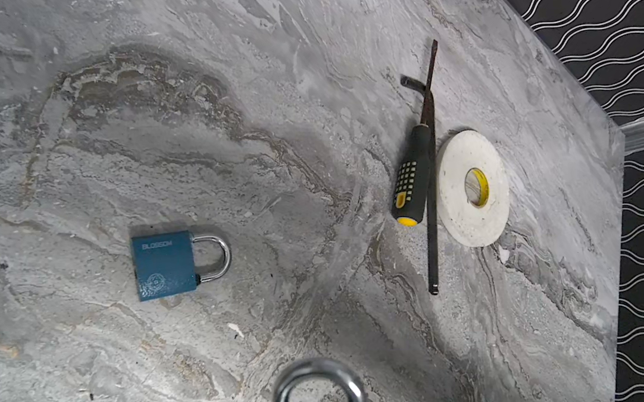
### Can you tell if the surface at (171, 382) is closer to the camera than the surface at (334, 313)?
yes

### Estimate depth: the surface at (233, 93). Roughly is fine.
The z-distance from the camera to the surface at (233, 93) is 308 millimeters.

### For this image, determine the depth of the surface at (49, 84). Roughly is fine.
In this image, the depth of the surface at (49, 84) is roughly 243 millimeters.

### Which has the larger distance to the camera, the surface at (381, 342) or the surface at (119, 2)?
Out of the surface at (381, 342) and the surface at (119, 2), the one further from the camera is the surface at (381, 342).

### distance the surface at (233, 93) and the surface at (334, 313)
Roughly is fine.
Taking depth into account, the surface at (233, 93) and the surface at (334, 313) are 181 millimeters apart.

